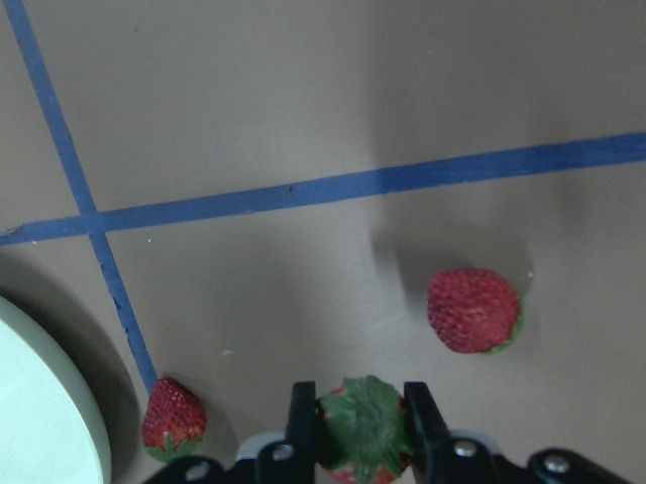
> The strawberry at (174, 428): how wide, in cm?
2.9
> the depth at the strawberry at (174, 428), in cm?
21.8
